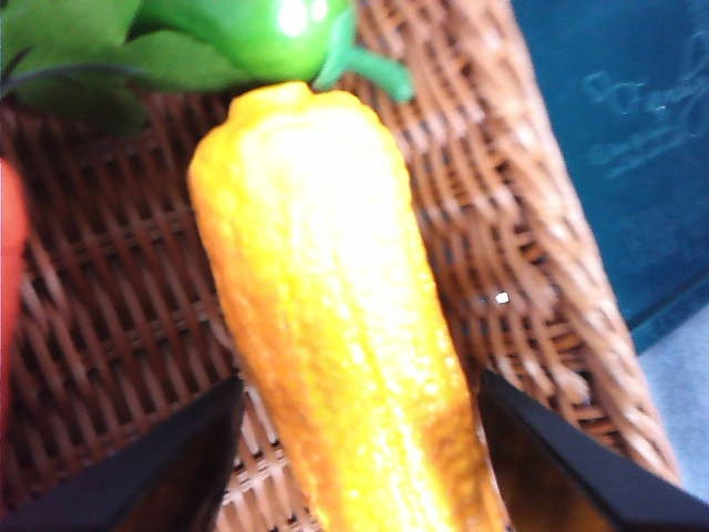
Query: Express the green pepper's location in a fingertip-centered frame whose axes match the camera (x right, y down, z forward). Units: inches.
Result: (-0.8, -3.0, -0.9)
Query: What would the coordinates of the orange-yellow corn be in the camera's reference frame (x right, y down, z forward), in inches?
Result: (-0.2, 0.3, 3.7)
